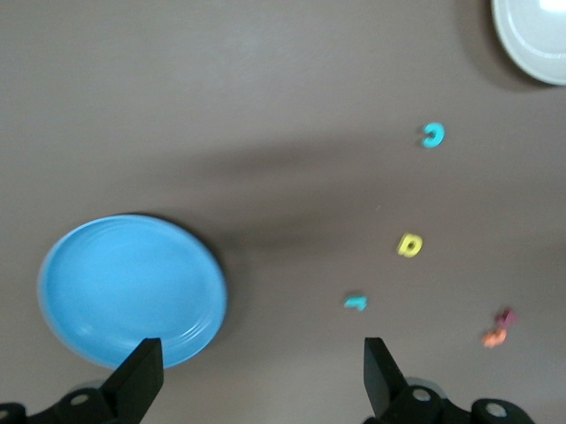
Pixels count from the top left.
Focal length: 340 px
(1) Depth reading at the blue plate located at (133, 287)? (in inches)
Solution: 15.7
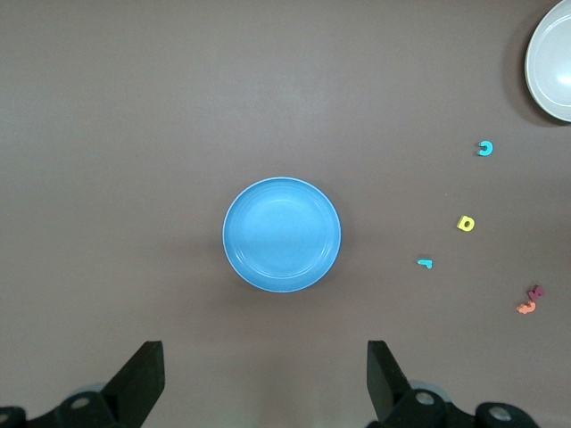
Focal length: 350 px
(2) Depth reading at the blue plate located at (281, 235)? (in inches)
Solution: 23.5
